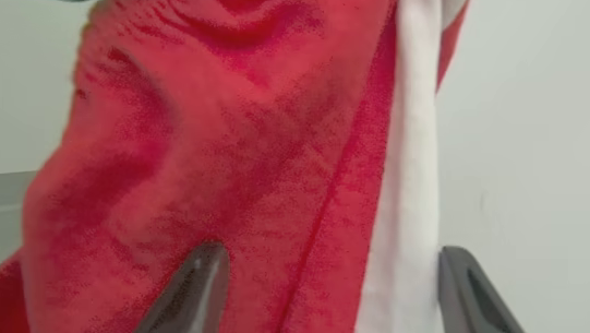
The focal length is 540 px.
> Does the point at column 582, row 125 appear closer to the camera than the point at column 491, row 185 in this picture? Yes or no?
Yes.
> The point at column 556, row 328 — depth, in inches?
22.7
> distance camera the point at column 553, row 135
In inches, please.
22.9
